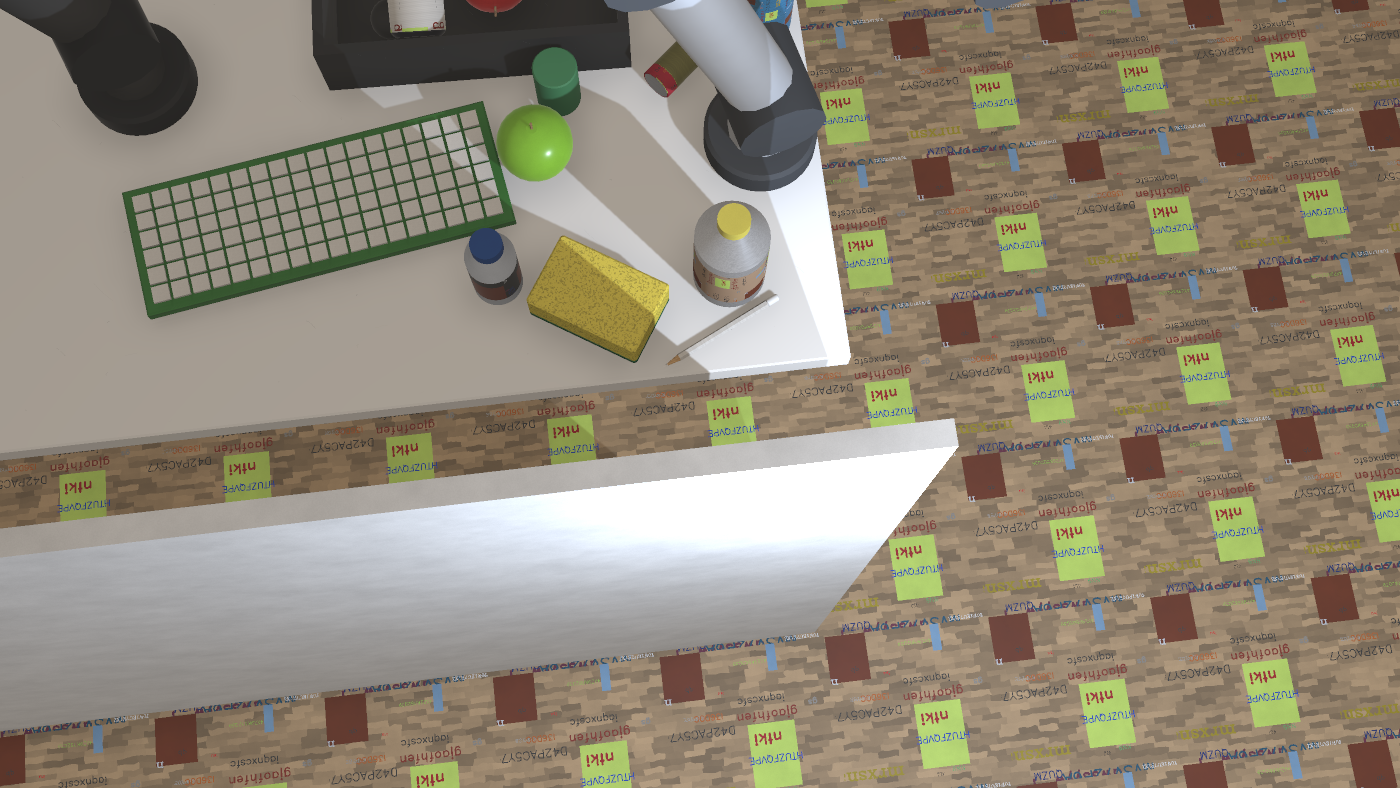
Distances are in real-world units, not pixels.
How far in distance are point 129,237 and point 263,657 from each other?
20.06 inches

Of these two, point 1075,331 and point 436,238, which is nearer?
point 436,238

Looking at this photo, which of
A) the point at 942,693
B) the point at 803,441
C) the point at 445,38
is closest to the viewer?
the point at 803,441

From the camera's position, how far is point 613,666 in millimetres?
2230

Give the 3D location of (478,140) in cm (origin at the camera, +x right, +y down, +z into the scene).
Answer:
(-21.5, -24.7, 153.6)

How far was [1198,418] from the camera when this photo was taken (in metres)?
2.33

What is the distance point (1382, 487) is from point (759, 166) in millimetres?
1285

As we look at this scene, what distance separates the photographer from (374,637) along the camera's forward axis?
1713 mm

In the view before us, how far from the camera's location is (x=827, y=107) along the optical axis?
8.052 feet

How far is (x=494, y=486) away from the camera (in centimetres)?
108.9

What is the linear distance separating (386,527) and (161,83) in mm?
632

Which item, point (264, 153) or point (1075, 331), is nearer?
point (264, 153)

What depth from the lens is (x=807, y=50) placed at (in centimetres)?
247.9

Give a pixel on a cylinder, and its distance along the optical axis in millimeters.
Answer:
[557, 80], 1501 millimeters

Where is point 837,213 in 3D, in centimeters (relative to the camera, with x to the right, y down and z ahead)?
(21.0, -27.5, 241.0)

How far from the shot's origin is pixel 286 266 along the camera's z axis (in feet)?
4.92

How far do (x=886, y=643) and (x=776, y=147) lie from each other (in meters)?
0.99

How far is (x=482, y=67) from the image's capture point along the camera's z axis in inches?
60.95
